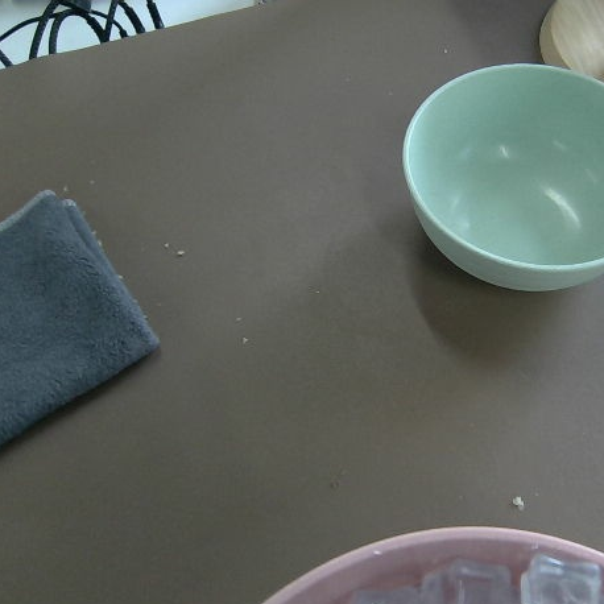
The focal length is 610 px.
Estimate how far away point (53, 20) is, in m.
0.47
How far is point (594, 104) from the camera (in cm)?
33.2
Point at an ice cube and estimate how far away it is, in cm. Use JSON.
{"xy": [467, 596], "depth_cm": 19.0}
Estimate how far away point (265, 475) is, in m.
0.29
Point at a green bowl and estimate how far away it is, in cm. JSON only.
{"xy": [541, 174], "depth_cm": 35.2}
